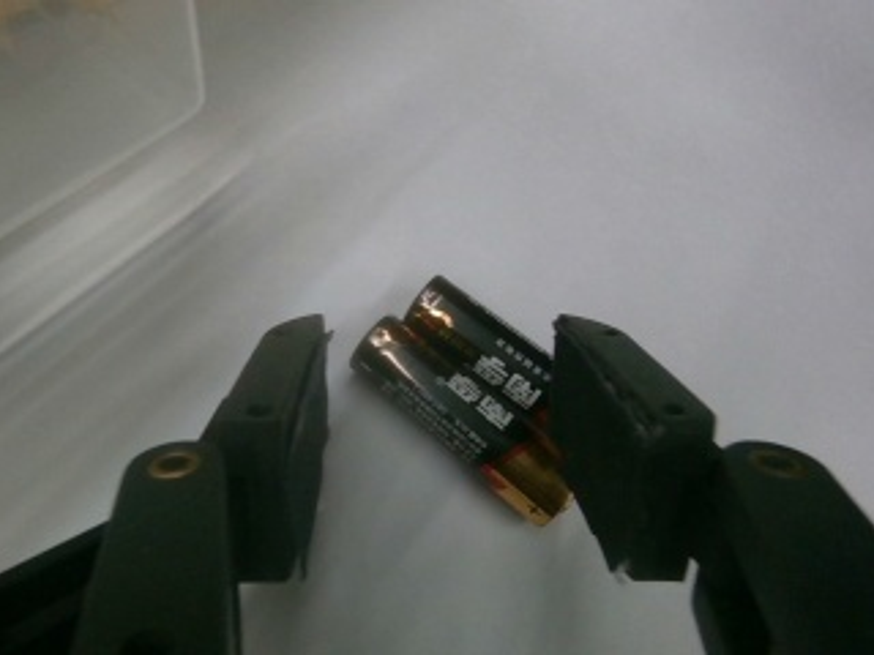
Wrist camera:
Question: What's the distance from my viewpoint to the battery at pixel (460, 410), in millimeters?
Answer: 113

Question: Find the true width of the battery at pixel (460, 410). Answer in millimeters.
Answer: 14

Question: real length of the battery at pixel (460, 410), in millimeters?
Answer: 50

